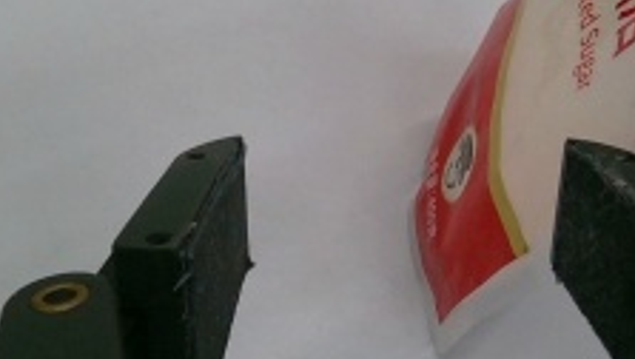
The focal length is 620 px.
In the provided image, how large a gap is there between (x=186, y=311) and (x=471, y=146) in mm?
109

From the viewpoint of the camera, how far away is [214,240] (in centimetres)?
8.7

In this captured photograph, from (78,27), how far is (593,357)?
0.204m

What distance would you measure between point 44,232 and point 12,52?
0.217ft

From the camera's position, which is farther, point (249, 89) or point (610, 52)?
point (249, 89)

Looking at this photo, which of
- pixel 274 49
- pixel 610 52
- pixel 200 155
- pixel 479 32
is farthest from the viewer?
pixel 479 32

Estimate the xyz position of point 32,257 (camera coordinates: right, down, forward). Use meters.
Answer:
(-0.078, 0.022, 0.173)

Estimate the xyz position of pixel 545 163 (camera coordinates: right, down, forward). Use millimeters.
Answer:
(47, -3, 126)

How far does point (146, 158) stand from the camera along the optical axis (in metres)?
0.195

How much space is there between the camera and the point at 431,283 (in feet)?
0.587

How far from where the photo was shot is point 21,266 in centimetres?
17.2

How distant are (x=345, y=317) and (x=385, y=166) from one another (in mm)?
56

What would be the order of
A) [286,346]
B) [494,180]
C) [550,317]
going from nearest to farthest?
[494,180]
[286,346]
[550,317]

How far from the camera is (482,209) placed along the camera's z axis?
15.4 centimetres

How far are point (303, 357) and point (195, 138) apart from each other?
7.8cm

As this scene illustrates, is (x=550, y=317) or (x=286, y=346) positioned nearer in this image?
(x=286, y=346)

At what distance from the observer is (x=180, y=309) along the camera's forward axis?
0.076 m

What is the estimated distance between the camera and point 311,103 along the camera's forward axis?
8.65 inches

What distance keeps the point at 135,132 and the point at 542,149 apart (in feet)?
0.418

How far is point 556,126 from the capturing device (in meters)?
0.124

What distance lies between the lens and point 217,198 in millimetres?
89

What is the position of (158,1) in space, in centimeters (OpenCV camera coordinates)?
(-5.8, -6.5, 22.8)

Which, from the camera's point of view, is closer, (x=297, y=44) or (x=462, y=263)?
(x=462, y=263)
